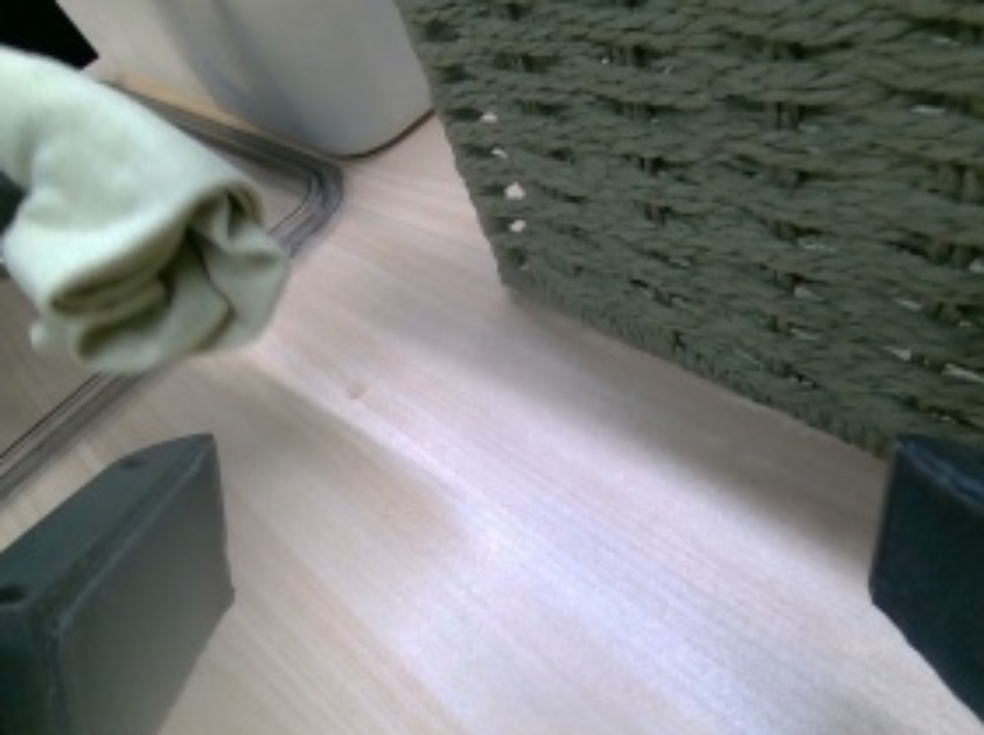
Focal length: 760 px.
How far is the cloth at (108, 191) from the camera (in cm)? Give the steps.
Physical size ≈ 7.0 cm
Edges: (44, 60), (185, 350)
Apparent size = √((185 − 44)² + (350 − 60)²) = 322 px
Distance = focal length × physical size ÷ apparent size = 760 × 7.0 ÷ 322 = 16.5 cm
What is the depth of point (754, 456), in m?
0.161
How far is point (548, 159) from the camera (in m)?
0.163
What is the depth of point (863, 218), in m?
0.116
